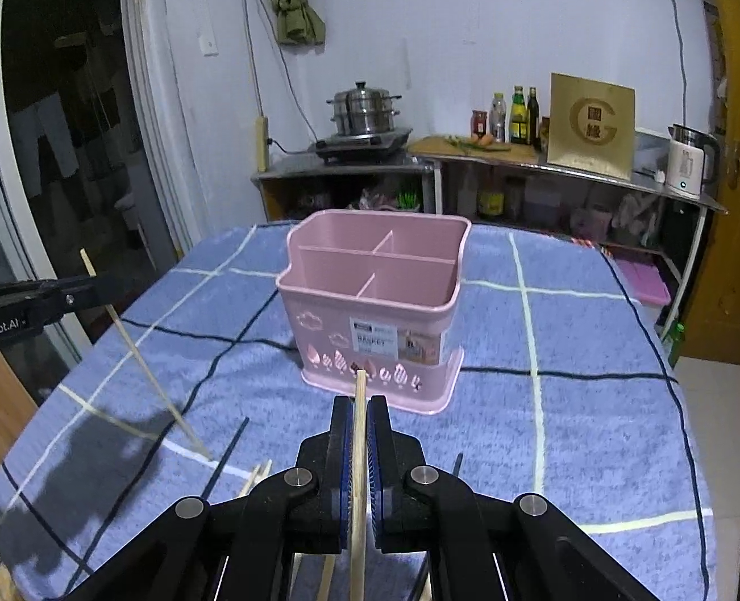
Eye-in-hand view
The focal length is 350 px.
Is the surface at (284, 24) or the surface at (136, 268) the nearer one?
the surface at (284, 24)
Determine the distance from the surface at (594, 479) to the surface at (136, 268).
approximately 2.966m
depth of the surface at (474, 369)
approximately 0.323m
Compare the surface at (594, 479) with the surface at (328, 118): which one is closer to the camera?
the surface at (594, 479)
